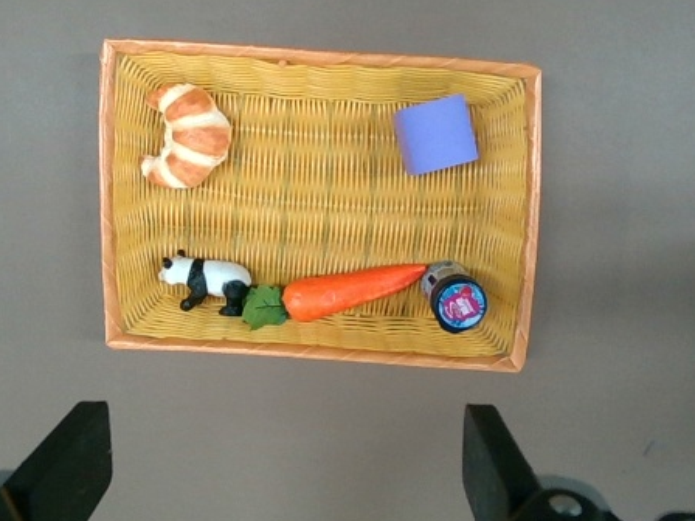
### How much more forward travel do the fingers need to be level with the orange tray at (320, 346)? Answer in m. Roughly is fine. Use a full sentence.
The axial distance from the jaws to the orange tray at (320, 346) is 0.39 m.

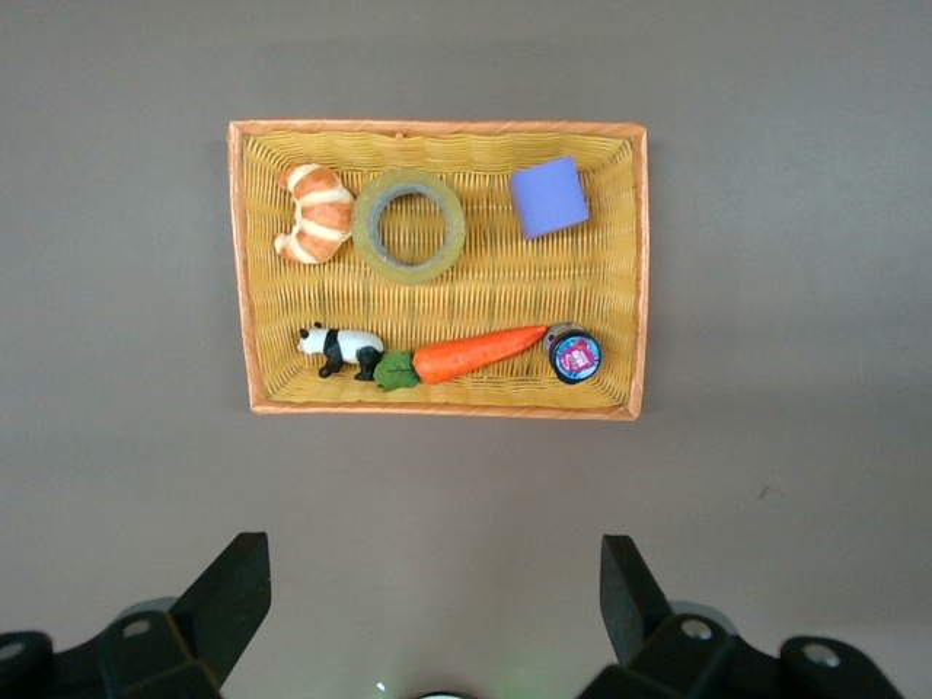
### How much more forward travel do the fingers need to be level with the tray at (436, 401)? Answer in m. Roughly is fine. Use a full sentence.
The axial distance from the jaws to the tray at (436, 401) is 0.41 m.

